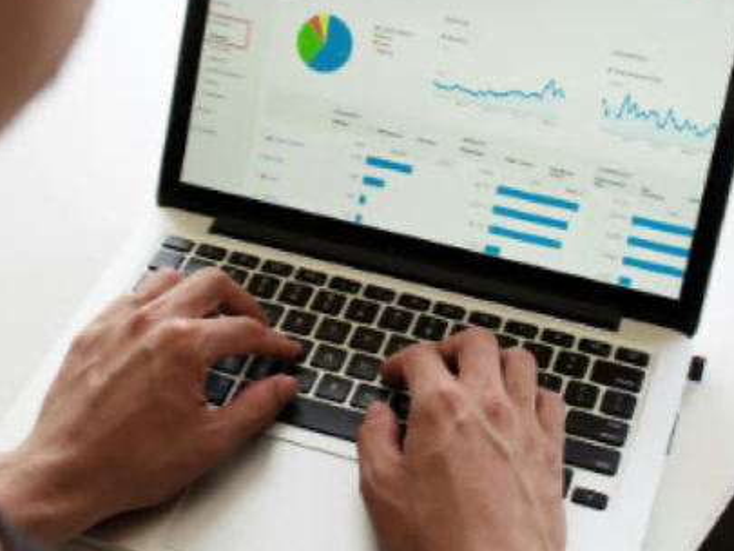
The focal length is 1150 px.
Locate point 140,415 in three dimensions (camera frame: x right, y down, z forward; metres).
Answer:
(-0.15, 0.09, 0.75)

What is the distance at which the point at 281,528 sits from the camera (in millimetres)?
730

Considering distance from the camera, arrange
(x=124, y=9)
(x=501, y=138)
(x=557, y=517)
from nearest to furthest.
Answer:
1. (x=557, y=517)
2. (x=501, y=138)
3. (x=124, y=9)

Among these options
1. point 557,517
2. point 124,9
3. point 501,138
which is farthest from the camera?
point 124,9

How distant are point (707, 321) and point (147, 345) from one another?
1.46ft

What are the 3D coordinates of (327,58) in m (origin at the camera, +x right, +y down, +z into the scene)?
(-0.03, -0.17, 0.89)

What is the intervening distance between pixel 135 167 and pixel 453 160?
1.09ft

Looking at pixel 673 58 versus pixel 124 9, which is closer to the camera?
pixel 673 58

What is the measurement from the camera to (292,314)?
88cm

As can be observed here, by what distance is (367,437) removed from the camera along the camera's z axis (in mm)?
758

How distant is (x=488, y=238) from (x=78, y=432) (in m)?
0.34

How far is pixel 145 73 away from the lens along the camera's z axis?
1160 mm

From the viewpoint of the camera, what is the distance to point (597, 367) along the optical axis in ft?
2.75

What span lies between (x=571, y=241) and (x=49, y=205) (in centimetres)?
46

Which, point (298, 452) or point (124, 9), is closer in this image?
point (298, 452)

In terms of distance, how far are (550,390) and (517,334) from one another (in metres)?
0.06

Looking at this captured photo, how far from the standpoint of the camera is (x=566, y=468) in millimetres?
767

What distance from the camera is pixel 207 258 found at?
930 mm

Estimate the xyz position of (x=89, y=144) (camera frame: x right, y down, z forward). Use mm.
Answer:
(-259, -123, 1082)

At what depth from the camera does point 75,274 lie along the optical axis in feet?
3.14

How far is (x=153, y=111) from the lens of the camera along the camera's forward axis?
3.66 ft

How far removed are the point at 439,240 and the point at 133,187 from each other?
1.01 ft
